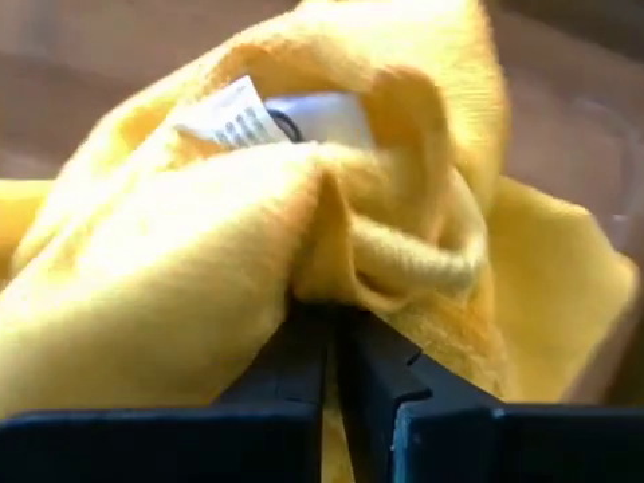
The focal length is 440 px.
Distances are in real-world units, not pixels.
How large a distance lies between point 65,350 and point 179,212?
31 millimetres

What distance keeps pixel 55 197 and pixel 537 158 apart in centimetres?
16.3

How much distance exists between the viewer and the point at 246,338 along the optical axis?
0.08m

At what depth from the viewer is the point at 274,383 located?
0.209ft

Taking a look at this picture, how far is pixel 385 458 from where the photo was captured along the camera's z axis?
65mm

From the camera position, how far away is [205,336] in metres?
0.07

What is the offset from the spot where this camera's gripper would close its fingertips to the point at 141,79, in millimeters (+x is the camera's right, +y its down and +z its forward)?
(-62, -72, 29)

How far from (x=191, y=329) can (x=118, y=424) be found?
0.04 m

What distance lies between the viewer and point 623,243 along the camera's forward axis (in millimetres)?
186

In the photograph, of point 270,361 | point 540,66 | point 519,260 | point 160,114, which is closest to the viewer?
point 270,361

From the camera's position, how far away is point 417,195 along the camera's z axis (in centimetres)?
8.6

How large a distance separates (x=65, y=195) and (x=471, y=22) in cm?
9.9

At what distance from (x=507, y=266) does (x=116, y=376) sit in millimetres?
111

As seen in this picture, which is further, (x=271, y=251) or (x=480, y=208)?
(x=480, y=208)

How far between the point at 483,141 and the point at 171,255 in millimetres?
70

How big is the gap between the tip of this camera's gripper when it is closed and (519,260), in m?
0.06

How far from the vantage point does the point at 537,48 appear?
0.16m

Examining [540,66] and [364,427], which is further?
[540,66]

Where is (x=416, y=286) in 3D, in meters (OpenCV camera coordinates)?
(0.018, 0.009, 0.087)

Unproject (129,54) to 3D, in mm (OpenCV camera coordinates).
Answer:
(-63, -61, 137)

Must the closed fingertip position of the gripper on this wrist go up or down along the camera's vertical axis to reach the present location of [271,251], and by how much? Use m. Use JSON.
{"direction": "up", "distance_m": 0.017}

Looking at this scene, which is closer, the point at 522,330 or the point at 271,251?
the point at 271,251

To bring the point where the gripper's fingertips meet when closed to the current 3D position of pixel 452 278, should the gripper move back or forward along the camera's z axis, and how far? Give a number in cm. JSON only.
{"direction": "back", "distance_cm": 2.1}

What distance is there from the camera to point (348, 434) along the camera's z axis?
0.284 ft

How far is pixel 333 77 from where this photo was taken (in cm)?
8.4

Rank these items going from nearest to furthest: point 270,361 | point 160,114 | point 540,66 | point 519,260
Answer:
point 270,361 < point 160,114 < point 519,260 < point 540,66

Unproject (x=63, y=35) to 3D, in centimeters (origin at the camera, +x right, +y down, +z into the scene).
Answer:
(-8.2, -6.6, 13.2)
